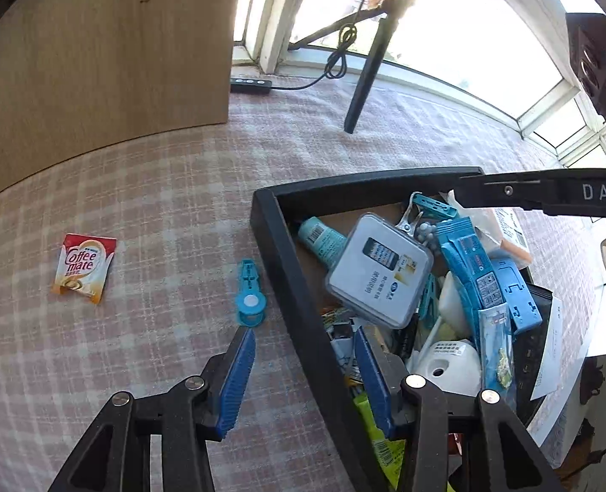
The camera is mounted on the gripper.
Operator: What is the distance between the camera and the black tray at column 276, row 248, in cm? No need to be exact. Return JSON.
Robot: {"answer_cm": 17}
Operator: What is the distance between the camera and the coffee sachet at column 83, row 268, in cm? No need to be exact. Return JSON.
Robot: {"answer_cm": 16}
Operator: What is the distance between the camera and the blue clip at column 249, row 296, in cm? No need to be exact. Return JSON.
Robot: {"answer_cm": 18}
